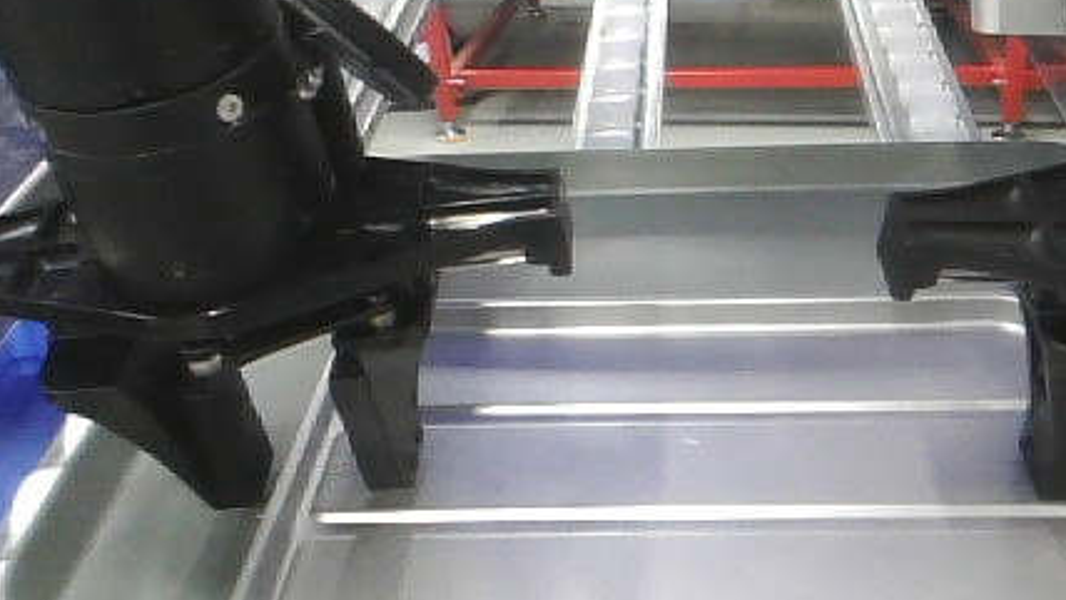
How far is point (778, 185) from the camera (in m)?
0.50
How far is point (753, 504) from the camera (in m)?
0.34
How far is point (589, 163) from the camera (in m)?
0.50
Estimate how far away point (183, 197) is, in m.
0.26
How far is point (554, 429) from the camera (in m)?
0.37
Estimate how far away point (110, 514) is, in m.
0.35
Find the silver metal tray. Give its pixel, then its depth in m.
(584, 474), 0.356 m
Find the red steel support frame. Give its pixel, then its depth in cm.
(987, 38), 33.3 cm
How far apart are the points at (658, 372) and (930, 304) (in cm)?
9.4
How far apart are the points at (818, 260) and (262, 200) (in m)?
0.23
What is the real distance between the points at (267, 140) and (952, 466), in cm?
20.8
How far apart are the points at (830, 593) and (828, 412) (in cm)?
7.4
